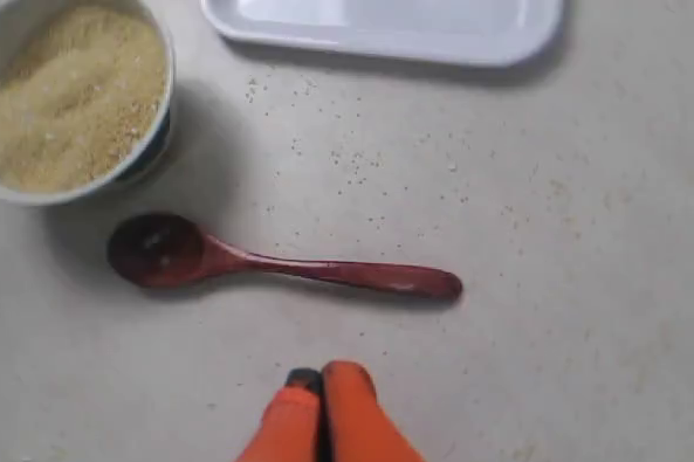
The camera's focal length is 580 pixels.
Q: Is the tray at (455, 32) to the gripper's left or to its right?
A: Right
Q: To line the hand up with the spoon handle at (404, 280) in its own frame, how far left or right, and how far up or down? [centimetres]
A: Right: 4.1 cm / down: 3.3 cm
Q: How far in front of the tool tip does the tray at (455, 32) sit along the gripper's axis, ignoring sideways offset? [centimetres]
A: 22.5 cm
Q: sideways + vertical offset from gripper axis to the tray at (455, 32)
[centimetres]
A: Right: 7.3 cm / up: 7.8 cm
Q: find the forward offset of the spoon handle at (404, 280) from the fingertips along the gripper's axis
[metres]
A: 0.152 m
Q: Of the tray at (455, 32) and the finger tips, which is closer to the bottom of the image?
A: The finger tips
